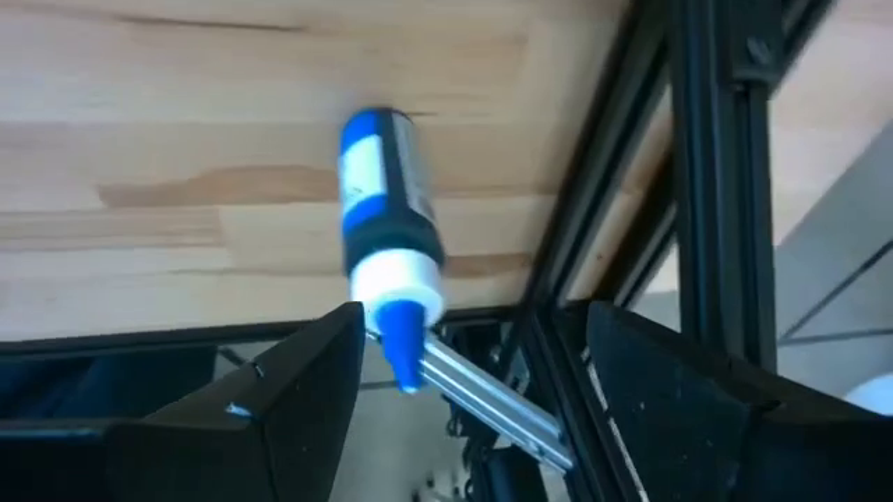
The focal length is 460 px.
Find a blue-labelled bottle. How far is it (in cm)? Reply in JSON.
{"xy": [388, 230], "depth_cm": 14.3}
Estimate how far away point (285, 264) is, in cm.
25.2
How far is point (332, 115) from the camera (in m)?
0.194
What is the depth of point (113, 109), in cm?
17.5
